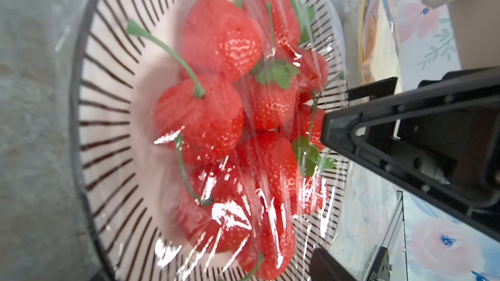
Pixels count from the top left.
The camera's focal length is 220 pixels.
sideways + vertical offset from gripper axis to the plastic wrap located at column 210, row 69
0.3 in to the left, 2.6 in up
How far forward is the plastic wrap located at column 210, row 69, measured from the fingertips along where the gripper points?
~1.6 in
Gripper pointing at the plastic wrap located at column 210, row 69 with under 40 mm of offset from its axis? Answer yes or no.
no
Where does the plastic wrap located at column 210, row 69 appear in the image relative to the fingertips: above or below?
above
